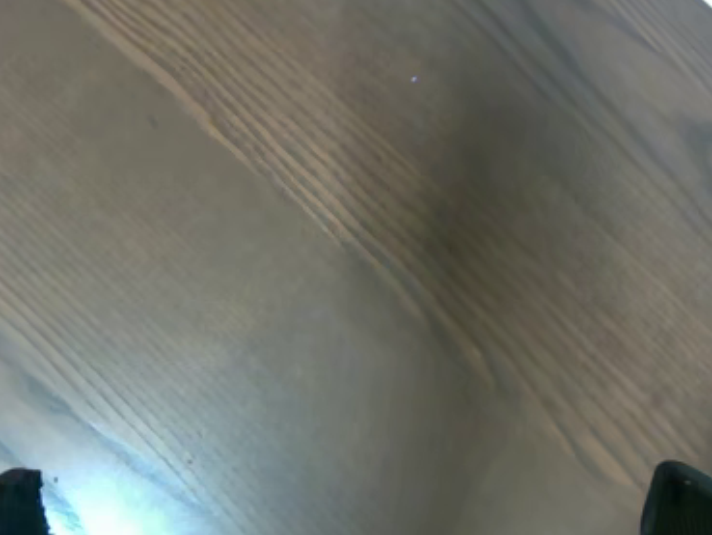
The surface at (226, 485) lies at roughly 38.6 cm from the camera.
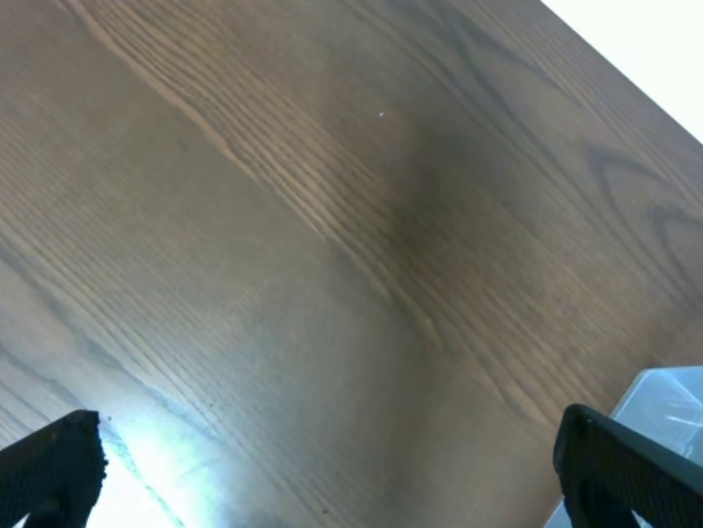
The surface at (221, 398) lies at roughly 38.5 cm from the camera.
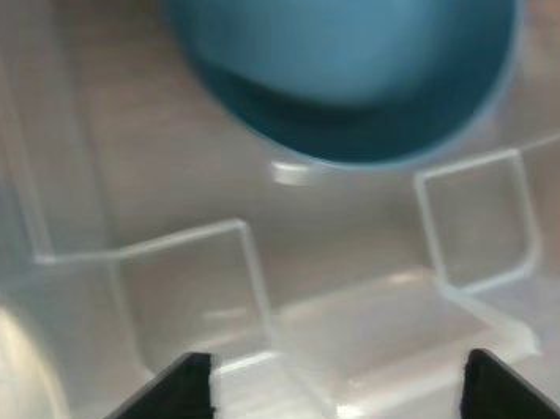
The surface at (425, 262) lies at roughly 29.9 cm from the camera.
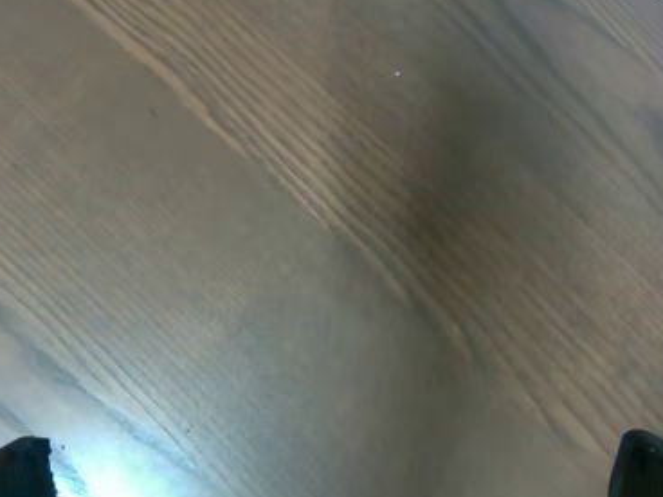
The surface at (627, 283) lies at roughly 45.5 cm from the camera.
